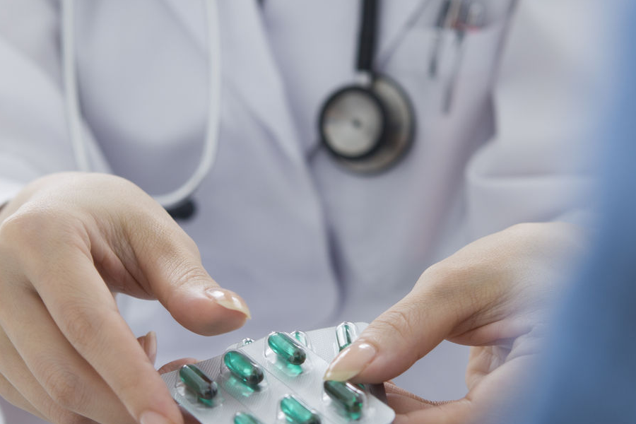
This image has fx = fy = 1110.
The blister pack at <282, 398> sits 38 cm from the camera.
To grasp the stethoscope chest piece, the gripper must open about 5 cm.
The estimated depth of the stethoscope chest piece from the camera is 54 cm.
